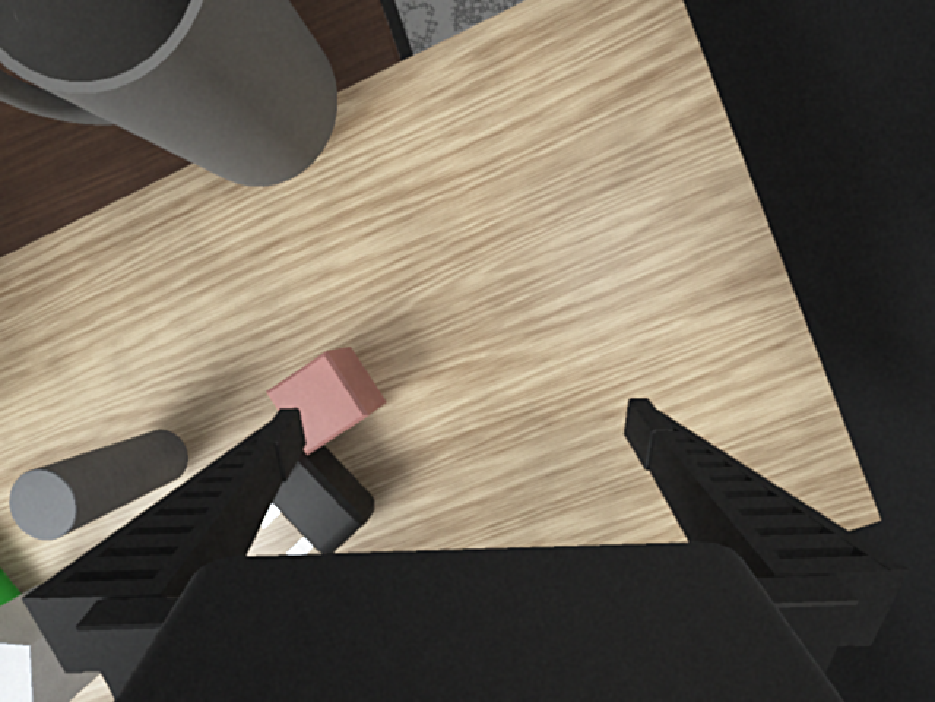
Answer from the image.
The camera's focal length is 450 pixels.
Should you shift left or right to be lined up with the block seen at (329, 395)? Left.
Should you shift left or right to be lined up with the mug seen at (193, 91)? Left.
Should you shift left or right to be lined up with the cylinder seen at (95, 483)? Left.
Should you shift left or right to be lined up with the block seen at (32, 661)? Left.
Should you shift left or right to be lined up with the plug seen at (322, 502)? Left.
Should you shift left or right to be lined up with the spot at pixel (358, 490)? Left.
